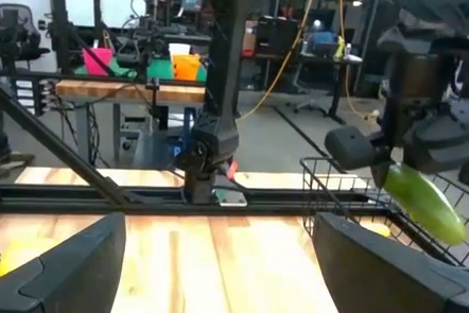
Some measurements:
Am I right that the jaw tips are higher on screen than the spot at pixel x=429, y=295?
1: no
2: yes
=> 2
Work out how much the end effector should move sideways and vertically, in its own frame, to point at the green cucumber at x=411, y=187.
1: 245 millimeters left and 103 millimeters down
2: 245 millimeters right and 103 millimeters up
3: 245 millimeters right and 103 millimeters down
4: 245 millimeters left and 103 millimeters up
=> 3
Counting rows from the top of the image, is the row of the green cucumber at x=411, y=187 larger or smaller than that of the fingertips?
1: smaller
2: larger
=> 1
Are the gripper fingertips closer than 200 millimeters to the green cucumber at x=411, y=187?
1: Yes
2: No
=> 2
